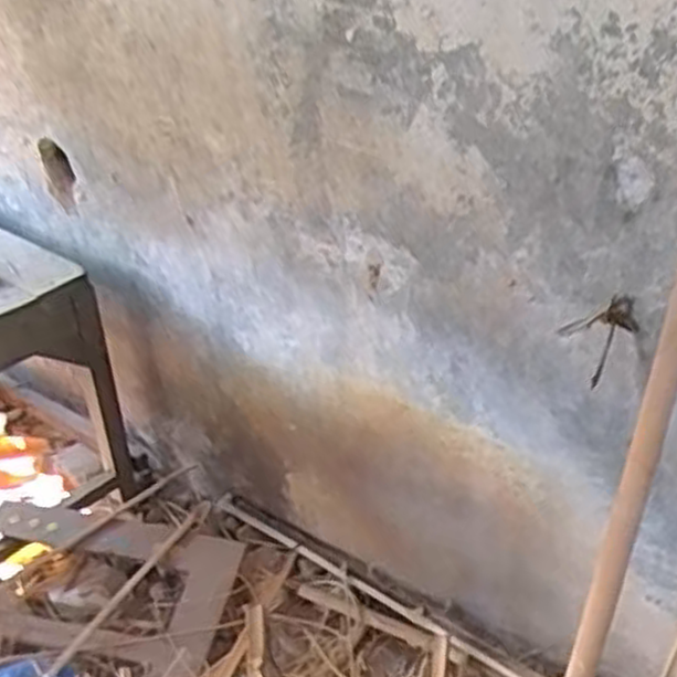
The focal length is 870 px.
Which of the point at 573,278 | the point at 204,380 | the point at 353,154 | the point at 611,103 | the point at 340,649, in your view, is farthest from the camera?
the point at 204,380

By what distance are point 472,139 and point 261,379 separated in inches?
20.26

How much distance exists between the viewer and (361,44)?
83.7cm

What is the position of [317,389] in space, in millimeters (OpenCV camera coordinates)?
(-26, 67, 1146)

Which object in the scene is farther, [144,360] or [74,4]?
[144,360]

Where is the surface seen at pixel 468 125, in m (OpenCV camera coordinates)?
(0.120, -0.192, 0.805)

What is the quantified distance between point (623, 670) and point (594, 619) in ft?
1.04

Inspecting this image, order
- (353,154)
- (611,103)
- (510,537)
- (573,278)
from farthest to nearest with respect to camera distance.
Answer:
(510,537) > (353,154) > (573,278) > (611,103)

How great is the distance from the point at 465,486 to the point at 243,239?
40.1 cm

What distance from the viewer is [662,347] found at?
69.8 cm

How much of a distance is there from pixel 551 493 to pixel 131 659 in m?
0.61

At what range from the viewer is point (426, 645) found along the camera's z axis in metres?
1.14

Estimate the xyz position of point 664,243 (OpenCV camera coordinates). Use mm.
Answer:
(281, -82, 737)

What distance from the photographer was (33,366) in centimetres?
149.1

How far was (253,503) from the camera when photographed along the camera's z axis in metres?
1.35

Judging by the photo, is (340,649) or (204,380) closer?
(340,649)

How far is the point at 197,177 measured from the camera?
1059mm

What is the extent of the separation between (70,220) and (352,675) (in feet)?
2.41

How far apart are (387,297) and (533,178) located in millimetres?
249

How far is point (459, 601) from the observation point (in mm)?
1179

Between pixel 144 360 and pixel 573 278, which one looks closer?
pixel 573 278

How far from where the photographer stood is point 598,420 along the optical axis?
87.3 centimetres

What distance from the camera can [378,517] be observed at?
1.21 m
